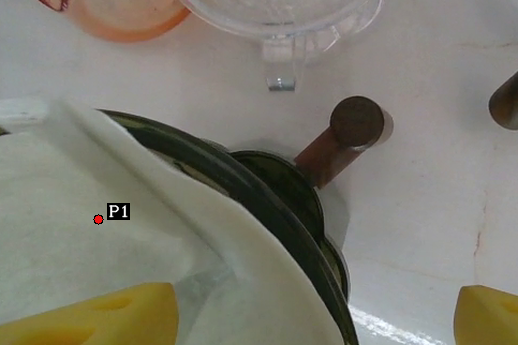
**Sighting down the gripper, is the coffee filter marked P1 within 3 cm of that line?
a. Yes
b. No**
b

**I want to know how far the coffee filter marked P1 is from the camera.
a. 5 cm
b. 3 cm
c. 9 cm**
c

